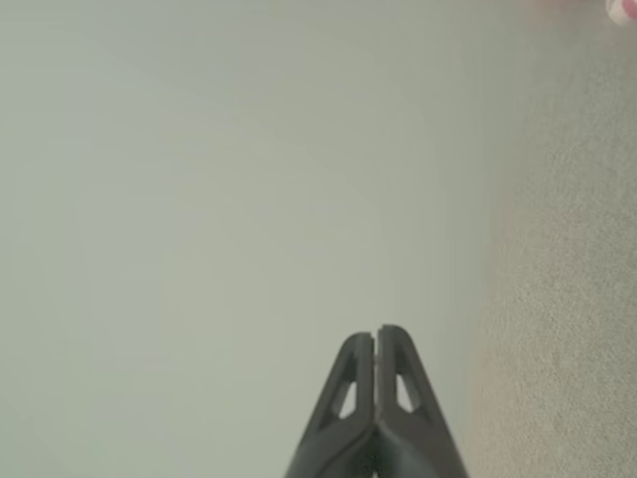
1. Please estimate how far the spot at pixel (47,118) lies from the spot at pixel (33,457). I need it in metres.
about 0.540 meters
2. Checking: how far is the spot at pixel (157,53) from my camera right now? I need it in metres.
about 0.683 meters
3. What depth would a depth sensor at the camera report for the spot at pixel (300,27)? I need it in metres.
about 0.663 meters
